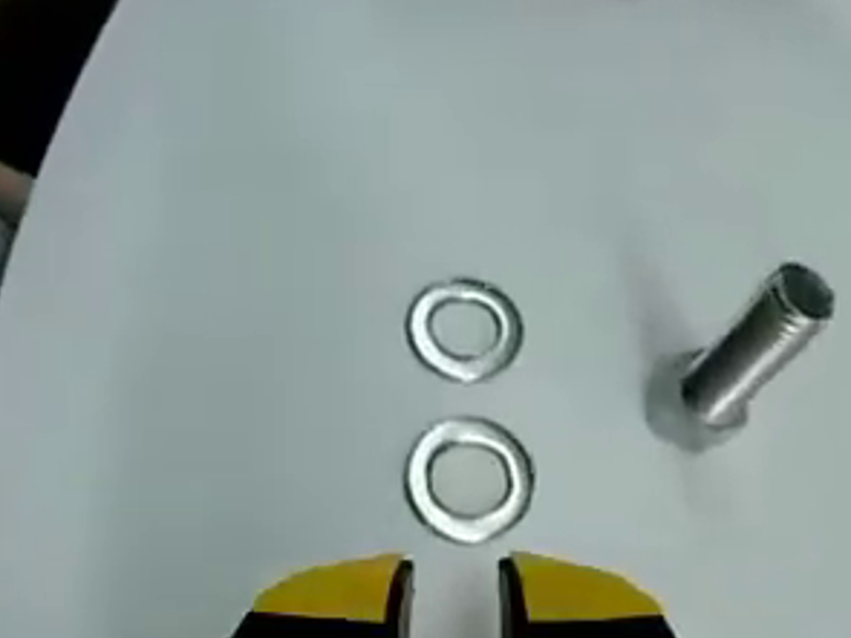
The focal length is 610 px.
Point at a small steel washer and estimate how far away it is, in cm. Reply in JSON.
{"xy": [445, 434], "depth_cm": 17.2}
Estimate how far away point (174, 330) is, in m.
0.184
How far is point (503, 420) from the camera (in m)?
0.177
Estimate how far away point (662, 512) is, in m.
0.163
